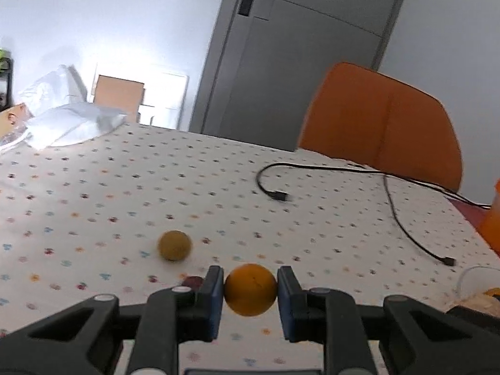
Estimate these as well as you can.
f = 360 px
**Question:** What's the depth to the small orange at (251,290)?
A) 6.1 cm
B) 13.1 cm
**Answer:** B) 13.1 cm

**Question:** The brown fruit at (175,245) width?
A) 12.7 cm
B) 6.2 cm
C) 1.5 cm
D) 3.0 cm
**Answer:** D) 3.0 cm

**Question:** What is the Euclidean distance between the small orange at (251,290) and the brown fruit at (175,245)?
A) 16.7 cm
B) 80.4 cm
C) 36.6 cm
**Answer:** A) 16.7 cm

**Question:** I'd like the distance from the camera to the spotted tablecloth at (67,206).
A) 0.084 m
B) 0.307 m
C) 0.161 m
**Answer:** B) 0.307 m

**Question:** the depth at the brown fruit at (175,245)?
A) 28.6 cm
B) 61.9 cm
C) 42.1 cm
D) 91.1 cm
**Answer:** A) 28.6 cm

